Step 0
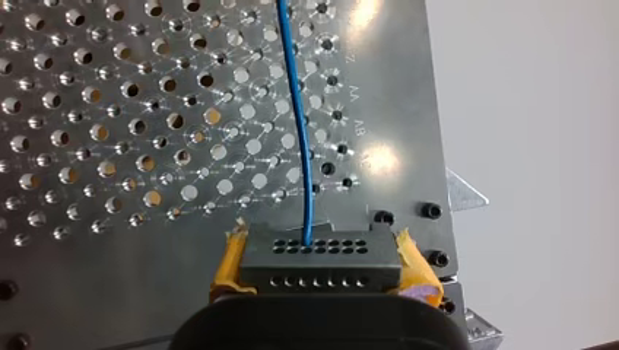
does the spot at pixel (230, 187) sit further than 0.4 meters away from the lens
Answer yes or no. no
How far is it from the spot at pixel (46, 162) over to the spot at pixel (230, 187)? 0.097 meters
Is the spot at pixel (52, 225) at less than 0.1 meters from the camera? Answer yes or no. no
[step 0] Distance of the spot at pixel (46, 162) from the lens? 0.234 meters
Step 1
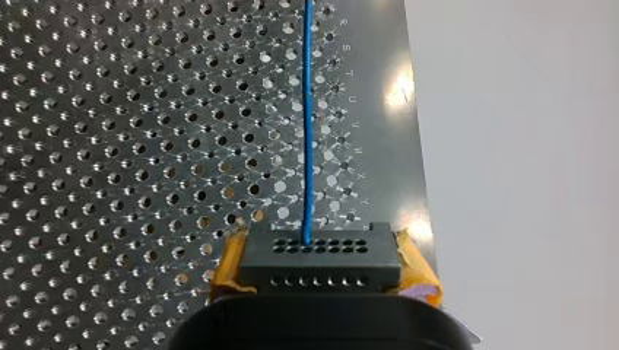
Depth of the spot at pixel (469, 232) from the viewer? 0.358 meters
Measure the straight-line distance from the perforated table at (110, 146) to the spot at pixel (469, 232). 0.287 meters
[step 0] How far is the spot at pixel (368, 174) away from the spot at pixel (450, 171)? 0.061 meters
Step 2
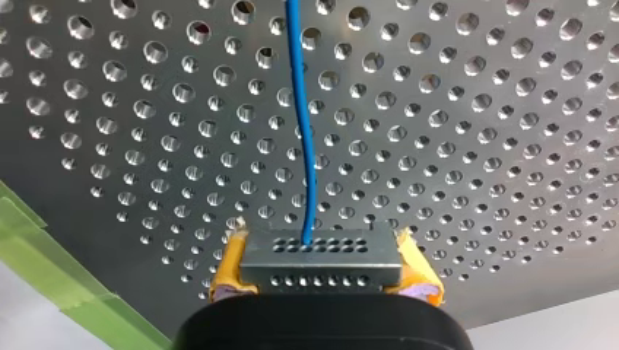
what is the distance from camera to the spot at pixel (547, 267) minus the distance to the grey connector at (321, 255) 0.178 meters
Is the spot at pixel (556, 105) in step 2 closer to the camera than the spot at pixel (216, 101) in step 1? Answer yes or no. yes
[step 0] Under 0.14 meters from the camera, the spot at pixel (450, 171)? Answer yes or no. no
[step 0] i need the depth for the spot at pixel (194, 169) 0.245 meters
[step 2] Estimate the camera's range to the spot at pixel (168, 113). 0.197 meters
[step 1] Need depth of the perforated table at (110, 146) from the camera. 0.326 meters
